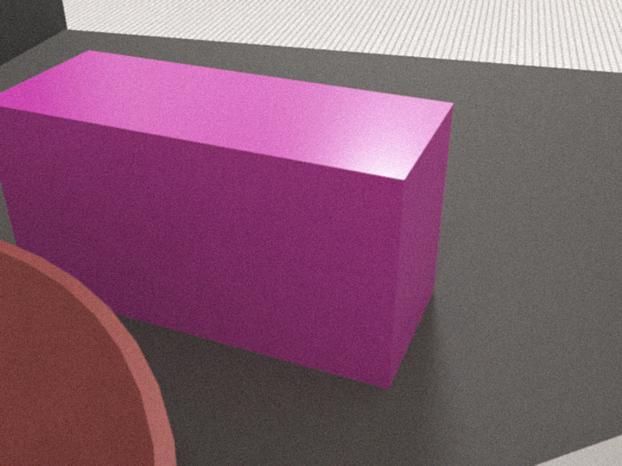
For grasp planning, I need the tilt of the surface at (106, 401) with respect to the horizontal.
59°.

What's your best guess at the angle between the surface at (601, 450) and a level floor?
0°.

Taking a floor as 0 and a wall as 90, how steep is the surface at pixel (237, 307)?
90°.

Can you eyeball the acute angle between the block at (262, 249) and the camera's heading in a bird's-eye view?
68°.

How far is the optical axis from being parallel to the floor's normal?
58°.

